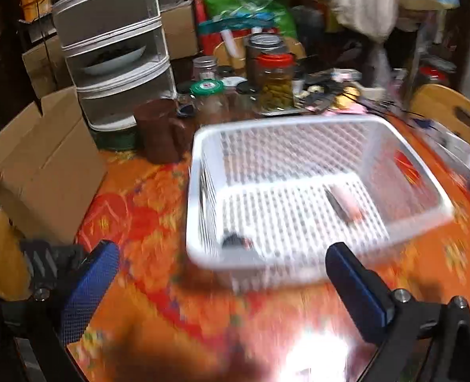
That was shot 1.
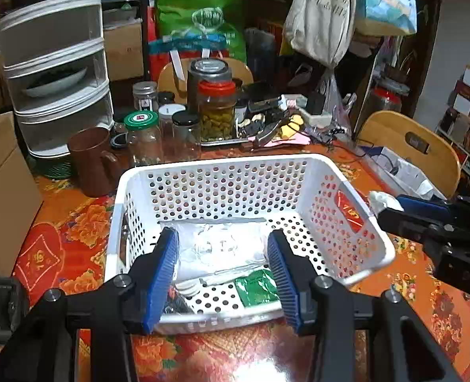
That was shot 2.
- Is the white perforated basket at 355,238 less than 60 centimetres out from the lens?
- Yes.
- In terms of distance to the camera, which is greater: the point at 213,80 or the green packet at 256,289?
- The point at 213,80.
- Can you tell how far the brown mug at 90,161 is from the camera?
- 37 centimetres.
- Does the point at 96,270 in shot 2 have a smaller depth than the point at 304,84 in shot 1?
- Yes.
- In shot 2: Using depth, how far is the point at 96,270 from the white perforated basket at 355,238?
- 39 centimetres.
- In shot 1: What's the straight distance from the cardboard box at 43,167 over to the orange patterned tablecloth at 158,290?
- 25 centimetres.
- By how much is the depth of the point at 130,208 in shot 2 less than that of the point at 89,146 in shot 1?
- 11 centimetres.
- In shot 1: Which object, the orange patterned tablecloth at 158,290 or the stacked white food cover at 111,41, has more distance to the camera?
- The stacked white food cover.
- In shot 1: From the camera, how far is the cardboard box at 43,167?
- 29 centimetres.
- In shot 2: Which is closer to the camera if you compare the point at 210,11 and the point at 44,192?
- The point at 44,192.
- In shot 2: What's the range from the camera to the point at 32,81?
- 31 centimetres.
